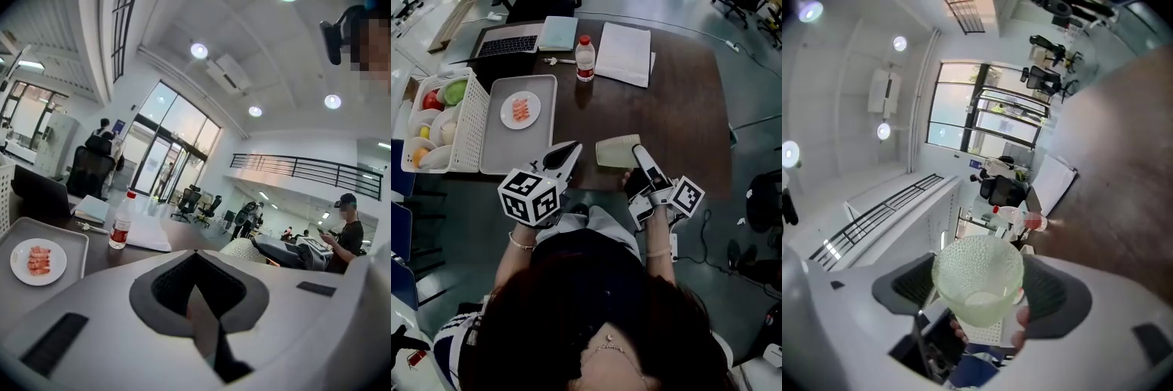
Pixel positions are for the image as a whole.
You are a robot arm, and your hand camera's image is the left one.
1. Of the point at [192, 120] and the cup near [245, 248], which one is farther from the camera?
The point at [192, 120].
2. Of the point at [289, 130] and the point at [194, 232], which one is farther from the camera?
The point at [289, 130].
3. Of the point at [96, 127] and the point at [275, 117], which one is farther from the camera?
The point at [275, 117].
4. Can you estimate how far the cup near [245, 248] is from the point at [267, 111]? Round it.
About 5.7 metres.
5. Work out how far the point at [192, 120] is from the point at [96, 127]. Round it.
About 3.4 metres.
6. camera to the point at [224, 234] distance pls
Round it.
About 4.2 metres.
7. distance camera the point at [267, 111]
Round it.
About 3.6 metres.
8. What's the distance between the point at [224, 234] and the point at [194, 232]? Round it.
About 3.8 metres.
